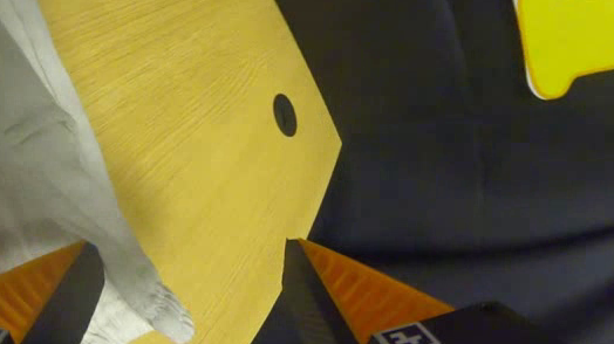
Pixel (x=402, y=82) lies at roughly 50 centimeters from the camera.
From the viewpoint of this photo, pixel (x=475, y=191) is 55 centimeters away.
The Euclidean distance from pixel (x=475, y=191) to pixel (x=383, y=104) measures 21 centimeters.
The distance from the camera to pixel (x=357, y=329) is 10 centimeters.
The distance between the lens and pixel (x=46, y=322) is 8 centimeters.
